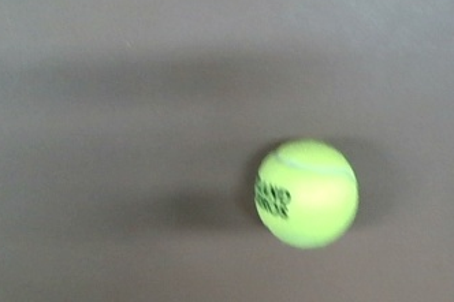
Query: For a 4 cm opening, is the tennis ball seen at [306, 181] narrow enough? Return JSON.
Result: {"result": false}
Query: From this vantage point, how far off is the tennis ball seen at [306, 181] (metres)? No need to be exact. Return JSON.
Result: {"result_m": 0.32}
